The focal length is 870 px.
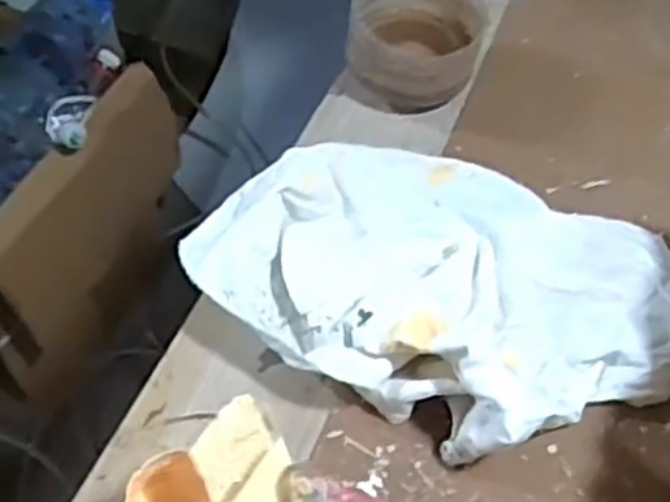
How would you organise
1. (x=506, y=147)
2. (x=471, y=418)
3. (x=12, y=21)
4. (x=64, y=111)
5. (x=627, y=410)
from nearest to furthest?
(x=471, y=418) → (x=627, y=410) → (x=506, y=147) → (x=64, y=111) → (x=12, y=21)

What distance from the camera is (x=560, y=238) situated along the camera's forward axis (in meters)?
0.551

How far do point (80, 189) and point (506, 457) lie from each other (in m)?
0.945

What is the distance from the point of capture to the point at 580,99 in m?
0.696

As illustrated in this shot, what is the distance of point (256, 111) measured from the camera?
177.1cm

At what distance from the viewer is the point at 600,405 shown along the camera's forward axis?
1.638 ft

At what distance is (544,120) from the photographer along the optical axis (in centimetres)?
67.8

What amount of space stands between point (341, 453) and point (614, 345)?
17.7 centimetres

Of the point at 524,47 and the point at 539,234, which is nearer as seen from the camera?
the point at 539,234

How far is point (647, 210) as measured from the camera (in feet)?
2.031

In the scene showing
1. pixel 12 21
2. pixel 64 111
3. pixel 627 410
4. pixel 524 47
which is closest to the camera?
pixel 627 410

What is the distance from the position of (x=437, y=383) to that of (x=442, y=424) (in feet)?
0.107

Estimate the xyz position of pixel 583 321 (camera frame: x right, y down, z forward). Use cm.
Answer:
(15.4, 4.4, 52.5)

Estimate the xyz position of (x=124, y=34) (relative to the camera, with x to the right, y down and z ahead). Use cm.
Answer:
(-42.6, -44.3, 189.6)

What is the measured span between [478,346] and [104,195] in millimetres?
930

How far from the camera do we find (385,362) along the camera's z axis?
1.608 ft

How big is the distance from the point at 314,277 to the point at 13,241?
0.765m

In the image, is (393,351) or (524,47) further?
(524,47)

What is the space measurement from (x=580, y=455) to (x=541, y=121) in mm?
290

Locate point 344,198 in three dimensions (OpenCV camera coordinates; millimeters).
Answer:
(8, -36, 612)

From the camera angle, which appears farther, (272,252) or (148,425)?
(272,252)

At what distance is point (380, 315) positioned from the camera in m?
0.495

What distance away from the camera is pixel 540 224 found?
550mm
